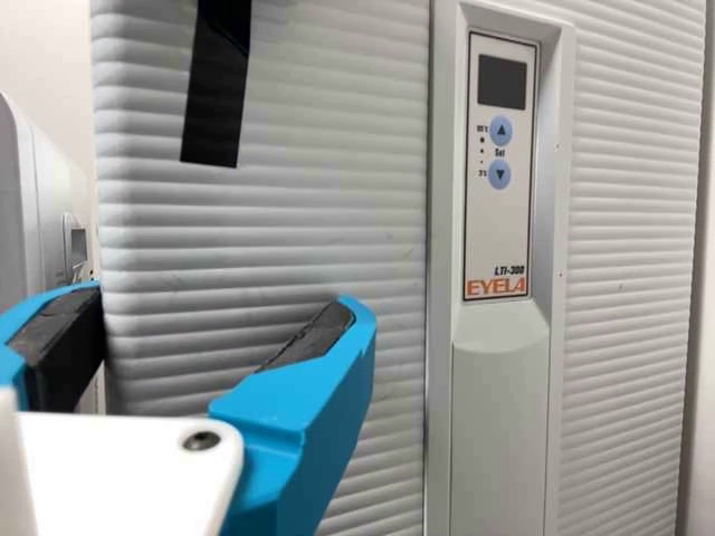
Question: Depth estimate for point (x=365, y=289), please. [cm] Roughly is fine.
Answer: roughly 17cm

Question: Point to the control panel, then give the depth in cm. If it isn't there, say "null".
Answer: (x=498, y=166), 19cm

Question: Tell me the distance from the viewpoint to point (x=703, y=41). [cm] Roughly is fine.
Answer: roughly 22cm

